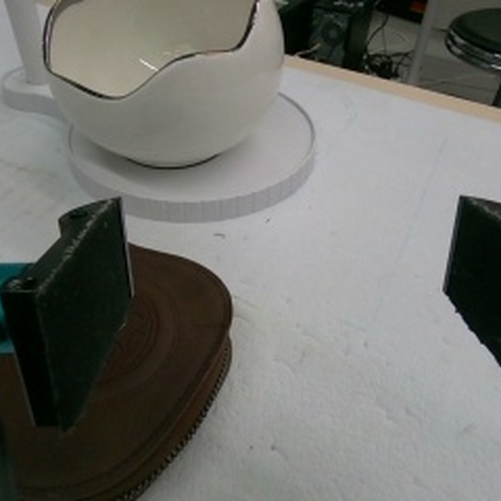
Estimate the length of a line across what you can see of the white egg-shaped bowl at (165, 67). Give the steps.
Actual span ≈ 11.8 cm
Edge pixels: (51, 83), (278, 83)
Span in pixels = 278 - 51 = 227 px
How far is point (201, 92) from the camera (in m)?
0.214
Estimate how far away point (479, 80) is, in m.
1.951
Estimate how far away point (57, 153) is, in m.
0.303
